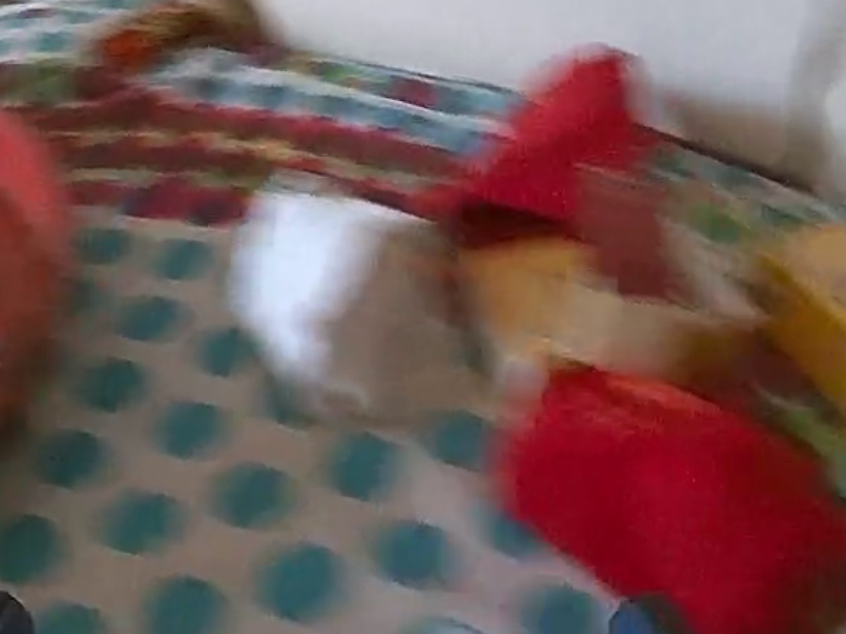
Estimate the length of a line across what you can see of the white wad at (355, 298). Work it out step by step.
Actual span ≈ 6.5 cm
Edges: (330, 414), (376, 204)
Span in pixels = √((376 − 330)² + (414 − 204)²) = 215 px
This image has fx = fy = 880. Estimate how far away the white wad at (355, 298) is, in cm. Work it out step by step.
Distance = focal length × actual span ÷ span in pixels = 880 × 6.5 ÷ 215 = 26.6 cm
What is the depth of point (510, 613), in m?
0.228
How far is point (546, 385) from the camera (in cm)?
25.0
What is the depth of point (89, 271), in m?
0.335
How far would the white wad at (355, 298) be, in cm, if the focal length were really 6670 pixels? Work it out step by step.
Distance = focal length × actual span ÷ span in pixels = 6670 × 6.5 ÷ 215 = 201.7 cm
